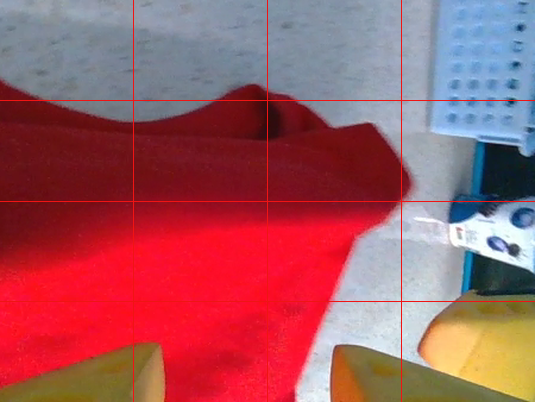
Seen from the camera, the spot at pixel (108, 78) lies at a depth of 6.9 inches.
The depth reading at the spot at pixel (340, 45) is 11.9 inches.
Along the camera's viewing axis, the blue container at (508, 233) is 19.4 inches out.
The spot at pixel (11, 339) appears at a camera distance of 5.0 inches.
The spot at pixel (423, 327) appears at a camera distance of 20.8 inches.
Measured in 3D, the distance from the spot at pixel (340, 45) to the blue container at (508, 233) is 12.2 inches.
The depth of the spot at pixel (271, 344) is 9.1 inches.
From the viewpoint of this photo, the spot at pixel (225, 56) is 8.8 inches away.
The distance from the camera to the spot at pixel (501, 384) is 7.1 inches.
